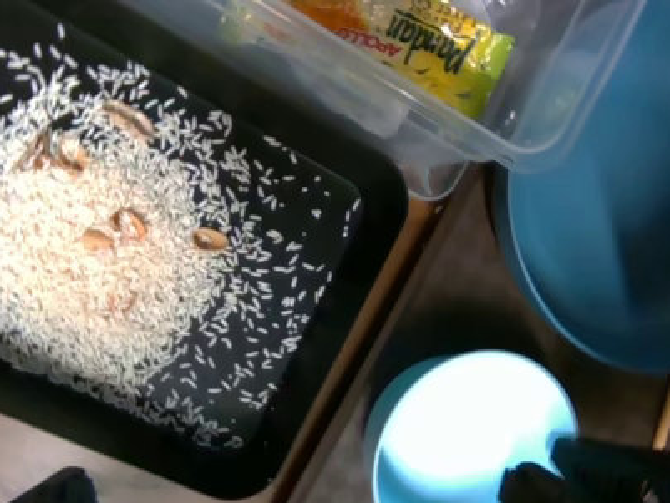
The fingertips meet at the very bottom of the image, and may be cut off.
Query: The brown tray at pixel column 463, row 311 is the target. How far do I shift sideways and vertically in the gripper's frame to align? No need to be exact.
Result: right 101 mm, down 75 mm
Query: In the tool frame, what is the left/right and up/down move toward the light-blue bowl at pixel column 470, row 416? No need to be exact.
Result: right 106 mm, down 133 mm
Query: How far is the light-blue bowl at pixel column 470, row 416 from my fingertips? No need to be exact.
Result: 256 mm
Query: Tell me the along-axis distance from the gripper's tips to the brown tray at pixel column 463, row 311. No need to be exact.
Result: 218 mm
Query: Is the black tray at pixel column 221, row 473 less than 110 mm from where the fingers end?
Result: nope
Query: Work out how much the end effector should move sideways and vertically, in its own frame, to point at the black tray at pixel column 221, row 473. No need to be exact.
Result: left 39 mm, down 141 mm
